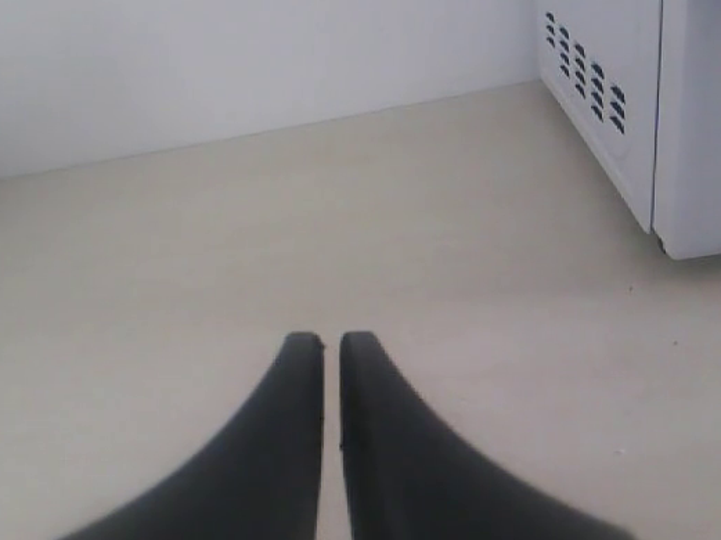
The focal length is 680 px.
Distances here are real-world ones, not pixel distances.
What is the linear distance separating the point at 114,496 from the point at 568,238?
0.296 meters

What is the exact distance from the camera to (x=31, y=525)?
0.325 meters

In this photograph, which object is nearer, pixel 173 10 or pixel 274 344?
pixel 274 344

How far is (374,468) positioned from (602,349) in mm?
296

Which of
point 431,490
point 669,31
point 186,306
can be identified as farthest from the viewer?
point 186,306

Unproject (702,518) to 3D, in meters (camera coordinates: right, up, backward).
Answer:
(0.129, -0.093, -0.272)

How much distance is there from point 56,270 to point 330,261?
0.217m

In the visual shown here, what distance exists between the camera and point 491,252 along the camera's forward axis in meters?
0.438

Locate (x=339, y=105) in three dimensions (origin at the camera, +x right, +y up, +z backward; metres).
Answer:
(-0.020, 0.157, -0.645)

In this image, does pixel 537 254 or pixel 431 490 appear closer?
pixel 431 490

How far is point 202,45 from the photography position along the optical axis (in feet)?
1.990

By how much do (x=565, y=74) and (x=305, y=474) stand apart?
1.694ft

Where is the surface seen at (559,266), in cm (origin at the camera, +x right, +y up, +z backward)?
(11.9, 0.2, -41.5)

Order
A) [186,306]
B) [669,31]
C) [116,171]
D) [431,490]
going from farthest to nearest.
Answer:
1. [116,171]
2. [186,306]
3. [669,31]
4. [431,490]

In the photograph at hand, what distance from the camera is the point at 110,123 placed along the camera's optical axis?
25.57 inches

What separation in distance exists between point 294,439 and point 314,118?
594 mm

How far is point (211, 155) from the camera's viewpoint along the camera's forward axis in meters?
0.641

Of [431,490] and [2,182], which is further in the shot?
[2,182]

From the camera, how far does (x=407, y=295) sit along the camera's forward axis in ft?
1.372

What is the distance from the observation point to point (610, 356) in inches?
13.53

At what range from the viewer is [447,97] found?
644 mm

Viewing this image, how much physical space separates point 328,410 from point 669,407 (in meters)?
0.259

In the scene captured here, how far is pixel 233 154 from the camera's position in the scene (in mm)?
634
